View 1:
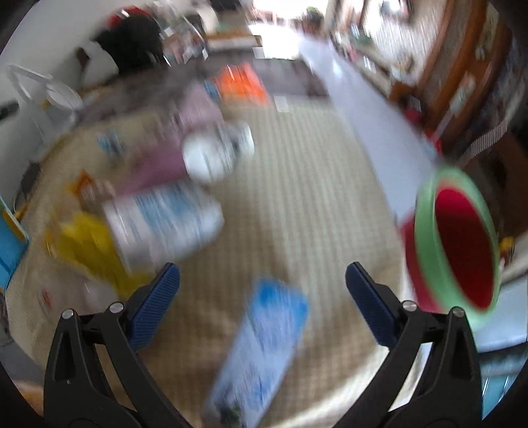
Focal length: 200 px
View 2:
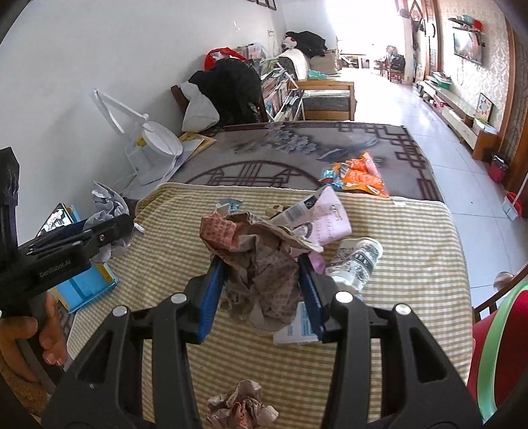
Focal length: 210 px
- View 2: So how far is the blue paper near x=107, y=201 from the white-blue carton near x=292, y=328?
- Close to 241 mm.
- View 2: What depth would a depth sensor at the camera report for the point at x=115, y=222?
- That's 142 mm.
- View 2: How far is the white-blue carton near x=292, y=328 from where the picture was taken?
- It's about 210 mm away.
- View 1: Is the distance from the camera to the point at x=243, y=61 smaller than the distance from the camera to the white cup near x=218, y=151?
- No.
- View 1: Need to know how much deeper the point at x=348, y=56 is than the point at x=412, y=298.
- The point at x=348, y=56 is 2203 mm farther back.
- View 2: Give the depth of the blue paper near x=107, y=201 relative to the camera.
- About 159 mm.
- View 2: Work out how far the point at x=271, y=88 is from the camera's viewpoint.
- That's 1182 mm.
